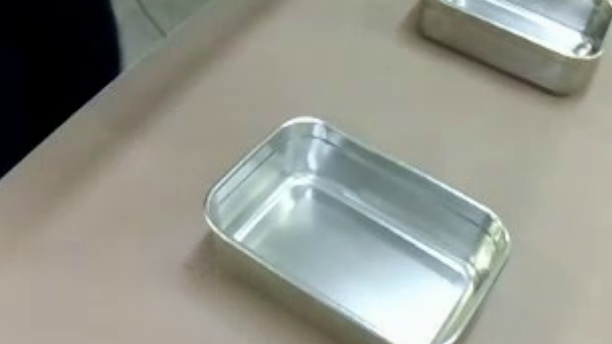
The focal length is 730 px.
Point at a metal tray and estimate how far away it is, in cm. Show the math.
Pixel: (367, 246)
Opposite edges: (242, 162), (474, 313)
Size in pixels = sqrt((474 - 242)^2 + (313 - 162)^2) = 277 px
True size: about 19.3 cm
Distance from the camera = focal length * true size / size in pixels = 730 * 19.3 / 277 = 50.9 cm
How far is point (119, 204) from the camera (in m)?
0.530
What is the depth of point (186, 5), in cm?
213.7
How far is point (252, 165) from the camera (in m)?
0.520
